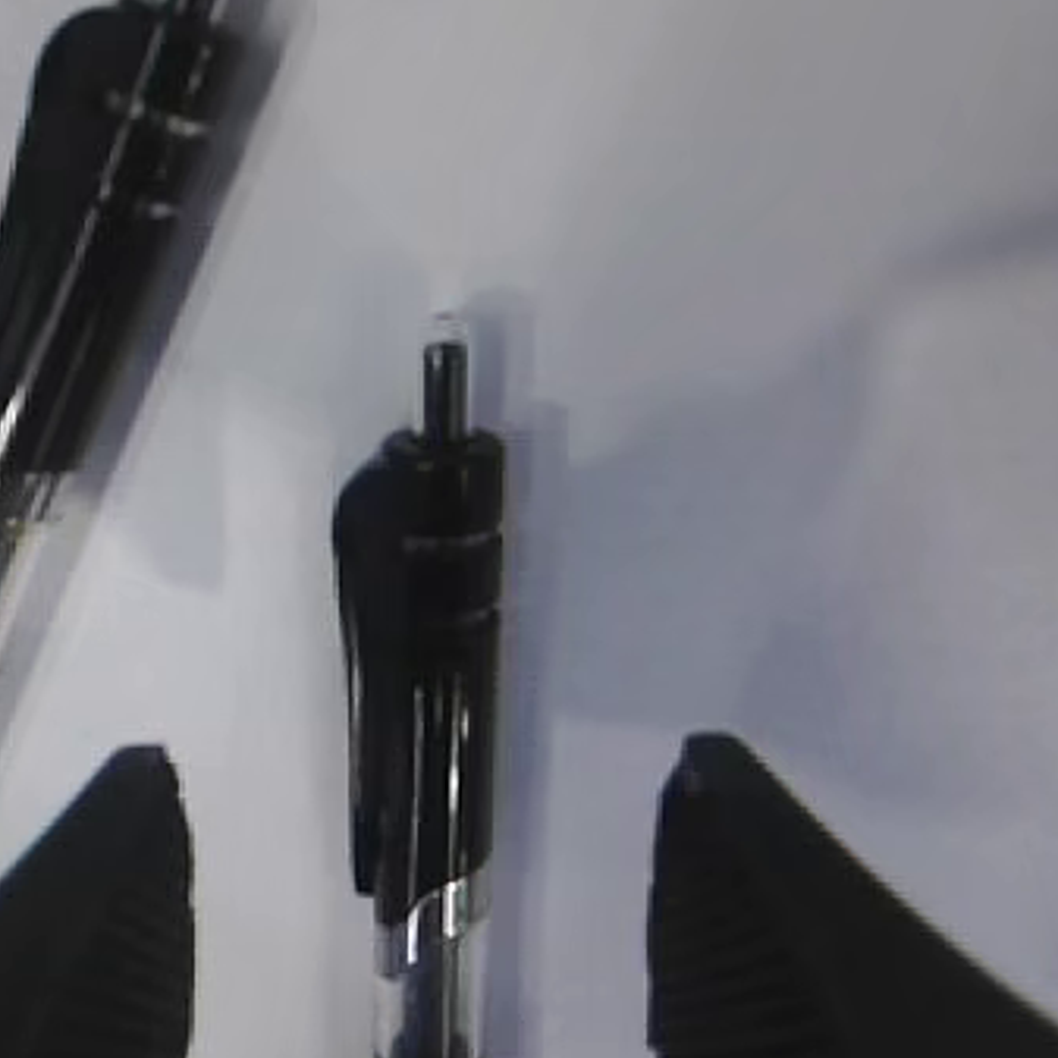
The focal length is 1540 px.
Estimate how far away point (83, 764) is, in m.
0.160
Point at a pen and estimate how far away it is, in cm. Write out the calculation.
Position in the image: (422, 507)
Edge pixels: (351, 795), (492, 799)
Apparent span = √((492 − 351)² + (799 − 795)²) = 141 px
Actual span ≈ 1.4 cm
Distance from the camera = focal length × actual span ÷ apparent span = 1540 × 1.4 ÷ 141 = 15.3 cm
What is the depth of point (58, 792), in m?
0.162
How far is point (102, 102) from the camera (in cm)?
13.2
